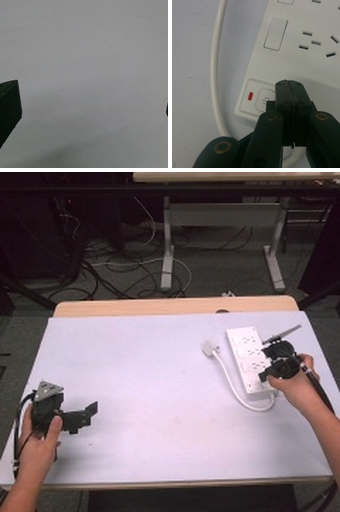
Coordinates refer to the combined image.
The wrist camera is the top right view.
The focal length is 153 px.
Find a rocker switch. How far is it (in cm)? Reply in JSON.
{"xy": [275, 33], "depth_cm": 13.0}
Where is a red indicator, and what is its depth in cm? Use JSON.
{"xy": [250, 96], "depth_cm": 12.4}
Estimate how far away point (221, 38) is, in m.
0.162
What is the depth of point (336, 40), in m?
0.125
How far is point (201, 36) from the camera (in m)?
0.165
